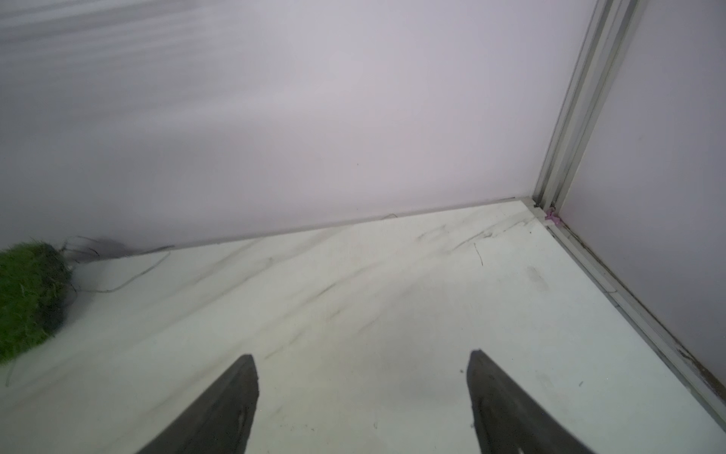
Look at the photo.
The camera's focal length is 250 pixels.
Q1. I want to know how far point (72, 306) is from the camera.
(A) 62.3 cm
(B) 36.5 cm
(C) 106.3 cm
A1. B

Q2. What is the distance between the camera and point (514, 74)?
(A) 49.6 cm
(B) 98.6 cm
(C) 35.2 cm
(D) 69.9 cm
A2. C

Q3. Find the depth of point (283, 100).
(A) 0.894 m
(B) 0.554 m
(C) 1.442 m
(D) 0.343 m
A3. D

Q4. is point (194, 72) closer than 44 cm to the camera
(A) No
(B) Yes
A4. B

